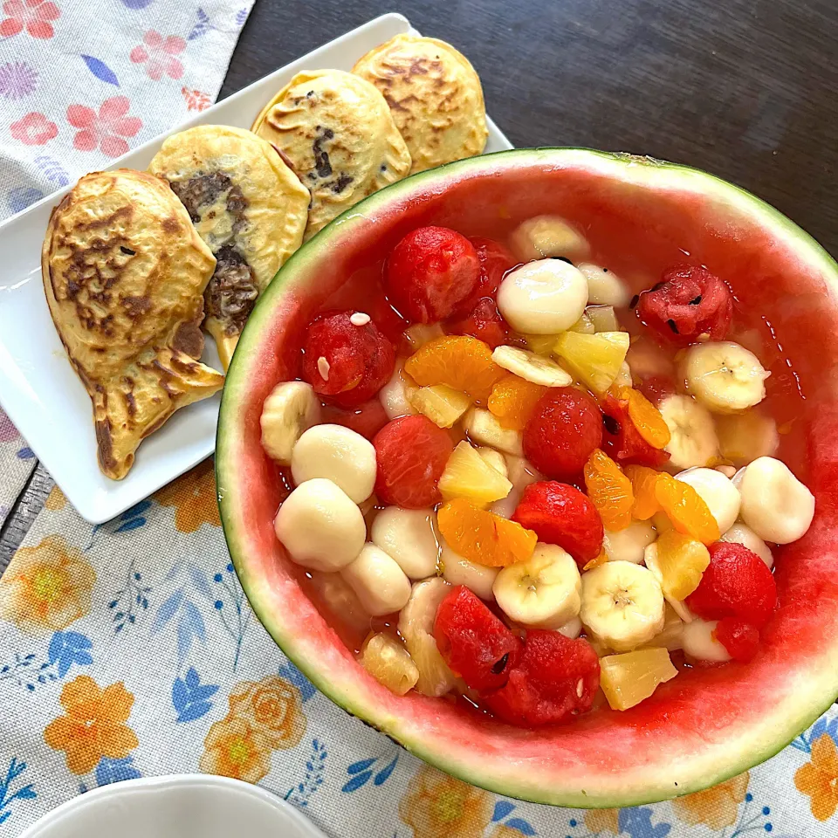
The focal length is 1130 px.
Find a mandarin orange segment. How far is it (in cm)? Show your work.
Position in the image: (484, 535)
Edges: (436, 515), (532, 554)
Apparent size = √((532 - 436)² + (554 - 515)²) = 104 px
Physical size ≈ 3.2 cm
Distance = focal length · physical size / apparent size = 1130 · 3.2 / 104 = 34.8 cm
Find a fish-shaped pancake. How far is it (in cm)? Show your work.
Position in the image: (127, 305)
Edges: (117, 169), (127, 470)
Apparent size = √((127 - 117)² + (470 - 169)²) = 301 px
Physical size ≈ 10.9 cm
Distance = focal length · physical size / apparent size = 1130 · 10.9 / 301 = 40.9 cm
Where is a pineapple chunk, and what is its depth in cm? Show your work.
Position in the image: (634, 676)
Edges: (602, 690), (669, 660)
Apparent size = √((669 - 602)² + (690 - 660)²) = 73 px
Physical size ≈ 2.3 cm
Distance = focal length · physical size / apparent size = 1130 · 2.3 / 73 = 35.6 cm
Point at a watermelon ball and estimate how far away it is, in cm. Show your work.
Position in the image: (548, 681)
Edges: (499, 717), (592, 649)
Apparent size = √((592 - 499)² + (717 - 649)²) = 115 px
Physical size ≈ 3.5 cm
Distance = focal length · physical size / apparent size = 1130 · 3.5 / 115 = 34.4 cm
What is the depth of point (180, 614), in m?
0.413
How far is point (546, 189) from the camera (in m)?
0.365
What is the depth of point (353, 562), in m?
0.353
